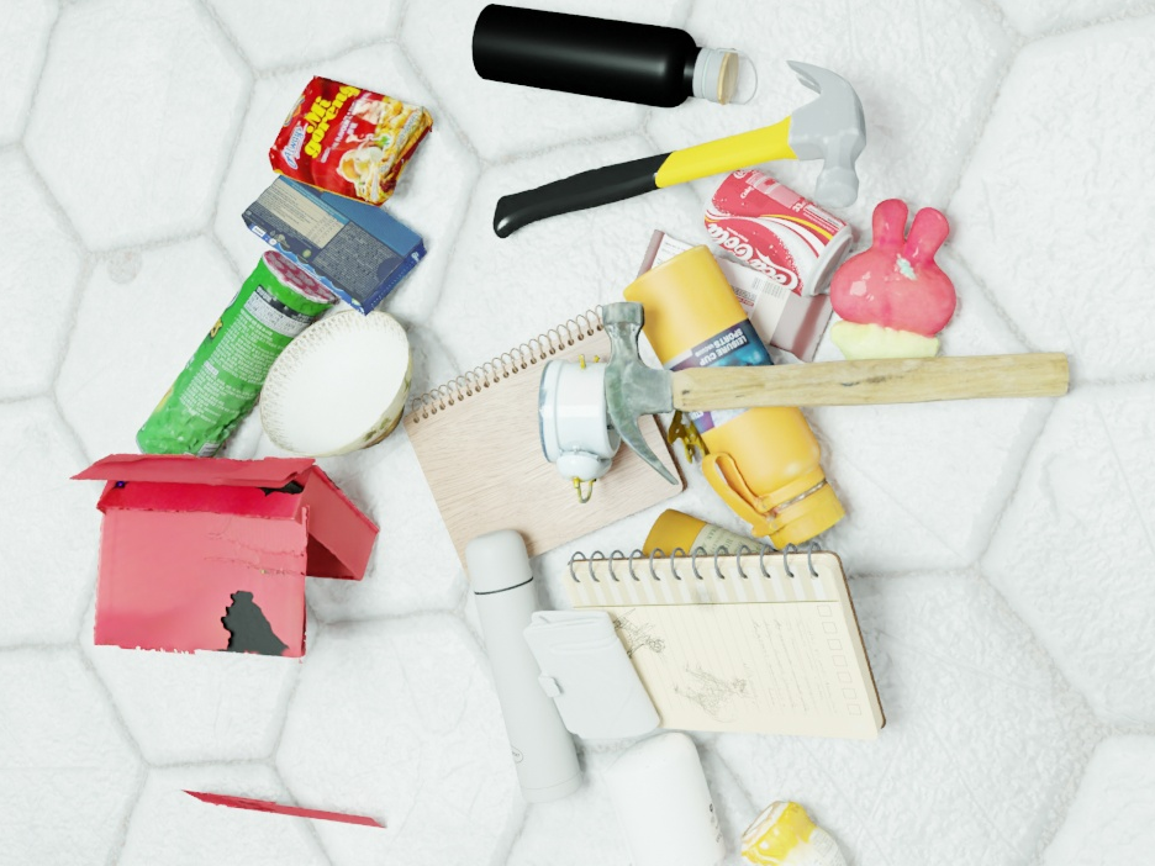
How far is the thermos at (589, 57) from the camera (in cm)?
90.1
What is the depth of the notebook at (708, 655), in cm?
85.8
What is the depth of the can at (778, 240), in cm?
86.1
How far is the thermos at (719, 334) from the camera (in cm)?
86.5
